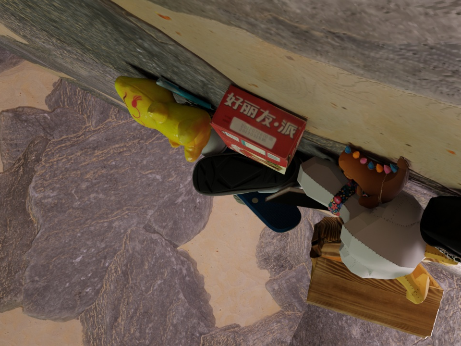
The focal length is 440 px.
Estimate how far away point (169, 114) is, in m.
0.775
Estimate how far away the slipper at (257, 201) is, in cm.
101.9
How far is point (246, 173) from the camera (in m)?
0.905
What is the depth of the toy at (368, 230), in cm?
65.9
